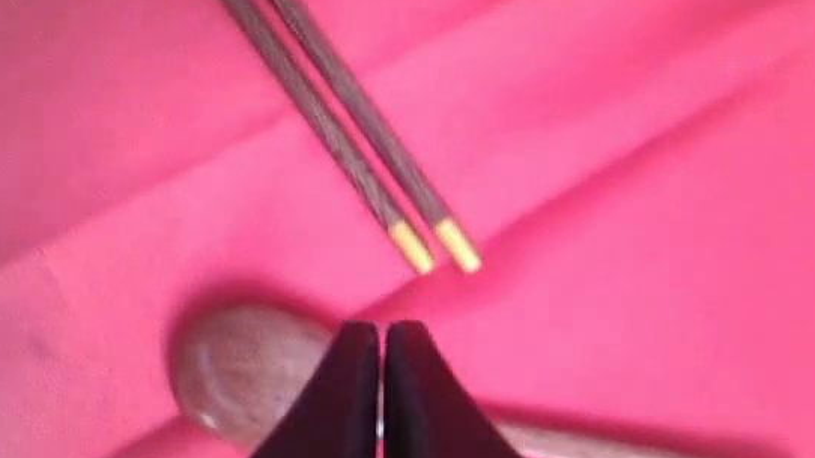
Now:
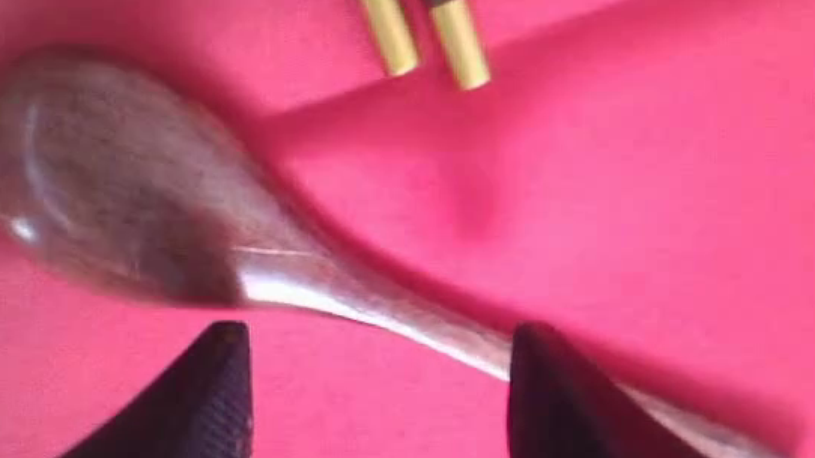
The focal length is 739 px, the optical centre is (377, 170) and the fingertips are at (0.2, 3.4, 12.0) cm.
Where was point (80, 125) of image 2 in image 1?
[237, 348]
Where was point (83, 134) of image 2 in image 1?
[240, 352]
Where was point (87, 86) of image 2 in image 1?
[237, 323]
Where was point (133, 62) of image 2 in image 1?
[260, 302]
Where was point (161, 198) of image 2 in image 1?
[294, 381]
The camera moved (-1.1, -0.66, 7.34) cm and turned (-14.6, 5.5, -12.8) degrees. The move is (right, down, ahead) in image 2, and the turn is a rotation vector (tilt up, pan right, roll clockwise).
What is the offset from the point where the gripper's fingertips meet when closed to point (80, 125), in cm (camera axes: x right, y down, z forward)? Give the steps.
Same point in image 1: (237, 348)
Lens distortion: small
Without the rotation = (237, 348) rotated by (14.6, -5.5, 12.8) degrees = (151, 117)
Parallax in x = 151 - 80 = 71 px
Pixels from centre = 151 - 377 = -226 px
Depth = (focal length * move right - pixels from centre * move ahead) / parallax = (739 * (-1.1) - (-226) * 7.34) / 71 = (-812.9 - (-1658.84)) / 71 = 845.94 / 71 = 11.9 cm
Right of the camera = (x - centre x) * depth / focal length = (80 - 377) * 11.9 / 739 = -4.8 cm
Down from the camera = (y - centre y) * depth / focal length = (125 - 170) * 11.9 / 739 = -0.7 cm
From the fingertips = (right, down, depth) - fingertips = (-4.8, -0.7, 11.9) - (0.2, 3.4, 12.0) = (-5.0, -4.1, -0.1) cm
Would closing now pinch that exact spot? no
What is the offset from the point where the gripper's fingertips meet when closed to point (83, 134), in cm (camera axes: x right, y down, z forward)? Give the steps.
Same point in image 1: (240, 352)
Lens distortion: small
Without the rotation = (240, 352) rotated by (14.6, -5.5, 12.8) degrees = (153, 121)
Parallax in x = 153 - 83 = 70 px
Pixels from centre = 153 - 377 = -224 px
Depth = (focal length * move right - pixels from centre * move ahead) / parallax = (739 * (-1.1) - (-224) * 7.34) / 70 = (-812.9 - (-1644.16)) / 70 = 831.26 / 70 = 11.9 cm
Right of the camera = (x - centre x) * depth / focal length = (83 - 377) * 11.9 / 739 = -4.7 cm
Down from the camera = (y - centre y) * depth / focal length = (134 - 170) * 11.9 / 739 = -0.6 cm
From the fingertips = (right, down, depth) - fingertips = (-4.7, -0.6, 11.9) - (0.2, 3.4, 12.0) = (-4.9, -4.0, -0.1) cm
Would closing now pinch that exact spot? no
